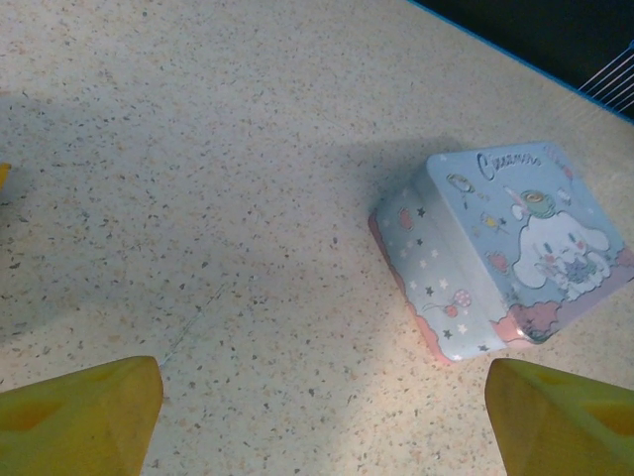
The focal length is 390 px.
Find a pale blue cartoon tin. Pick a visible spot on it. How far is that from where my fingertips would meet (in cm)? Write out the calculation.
Where the fingertips would meet: at (322, 379), depth ≈ 9.3 cm
Pale blue cartoon tin: at (500, 247), depth ≈ 23.4 cm
Forward = object depth - fingertip depth = 23.4 - 9.3 = 14.1 cm
Right of the fingertips ≈ 11.1 cm
Down from the fingertips ≈ -2.8 cm
Total distance = √(forward² + right² + down²) = √(14.1² + 11.1² + (-2.8)²) = 18.2 cm
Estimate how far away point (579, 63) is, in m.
0.63
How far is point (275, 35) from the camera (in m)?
0.36
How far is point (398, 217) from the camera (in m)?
0.27
